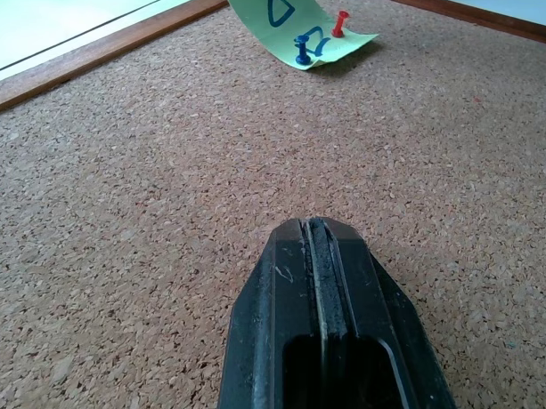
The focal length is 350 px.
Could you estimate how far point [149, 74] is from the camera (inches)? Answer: Approximately 6.7 inches
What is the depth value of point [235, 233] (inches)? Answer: Approximately 4.4 inches
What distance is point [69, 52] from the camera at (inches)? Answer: Approximately 6.9 inches
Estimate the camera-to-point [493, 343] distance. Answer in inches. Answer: Approximately 3.6 inches
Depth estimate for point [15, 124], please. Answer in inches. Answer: Approximately 5.7 inches
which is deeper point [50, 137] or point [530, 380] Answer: Point [50, 137]
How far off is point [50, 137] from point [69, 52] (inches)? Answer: Approximately 2.5 inches
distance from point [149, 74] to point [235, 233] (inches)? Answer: Approximately 4.1 inches
